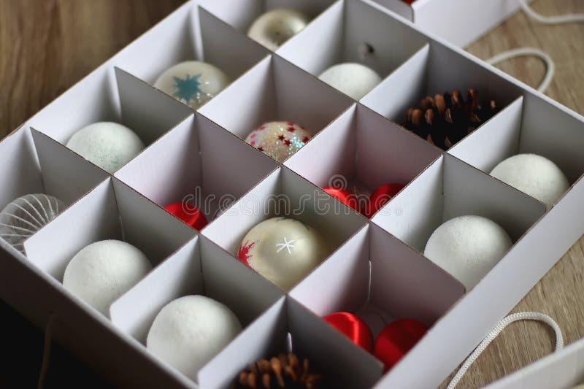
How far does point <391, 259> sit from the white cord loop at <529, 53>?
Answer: 0.290 metres.
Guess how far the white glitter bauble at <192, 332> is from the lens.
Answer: 0.879 metres.
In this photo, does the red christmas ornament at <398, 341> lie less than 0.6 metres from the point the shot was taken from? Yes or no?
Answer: No.
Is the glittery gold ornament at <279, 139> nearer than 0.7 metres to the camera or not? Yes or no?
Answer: No.
